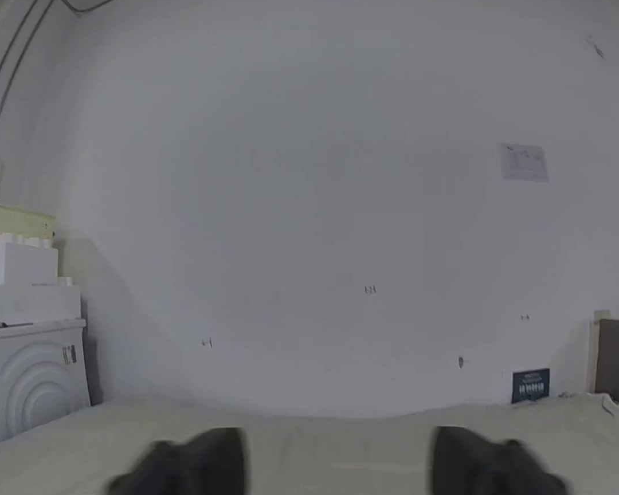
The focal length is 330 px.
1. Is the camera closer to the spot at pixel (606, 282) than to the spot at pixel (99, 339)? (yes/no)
Yes
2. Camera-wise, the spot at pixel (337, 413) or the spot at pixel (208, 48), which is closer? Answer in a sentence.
Measured from the camera, the closer of the spot at pixel (337, 413) and the spot at pixel (208, 48) is the spot at pixel (337, 413).
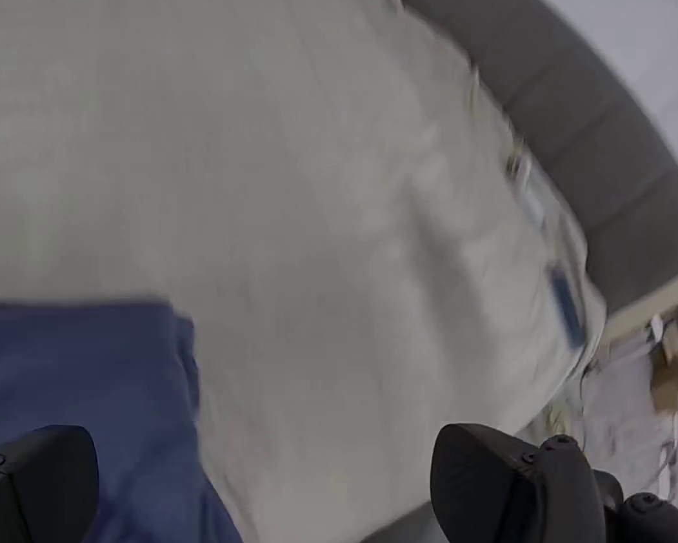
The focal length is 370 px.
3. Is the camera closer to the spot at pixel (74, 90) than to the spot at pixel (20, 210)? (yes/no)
No
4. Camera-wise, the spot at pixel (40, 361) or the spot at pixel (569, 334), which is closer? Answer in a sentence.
Measured from the camera, the closer of the spot at pixel (40, 361) and the spot at pixel (569, 334) is the spot at pixel (40, 361).
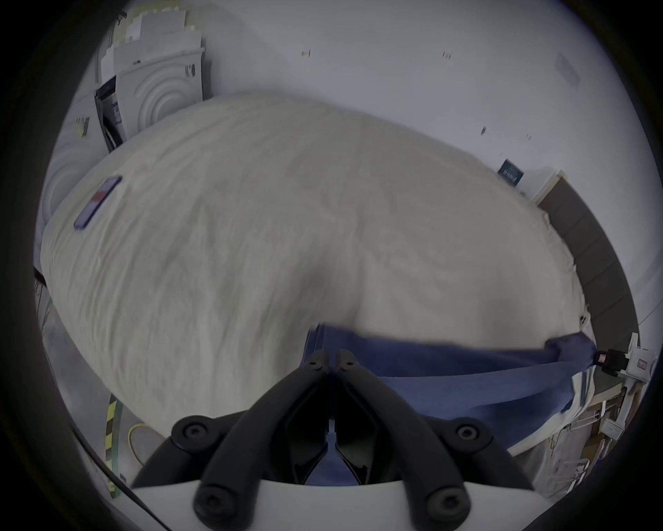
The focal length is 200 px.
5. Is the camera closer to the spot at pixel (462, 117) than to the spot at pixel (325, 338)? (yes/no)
No
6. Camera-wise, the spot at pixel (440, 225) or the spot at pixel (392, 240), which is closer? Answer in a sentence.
Measured from the camera, the closer of the spot at pixel (440, 225) and the spot at pixel (392, 240) is the spot at pixel (392, 240).
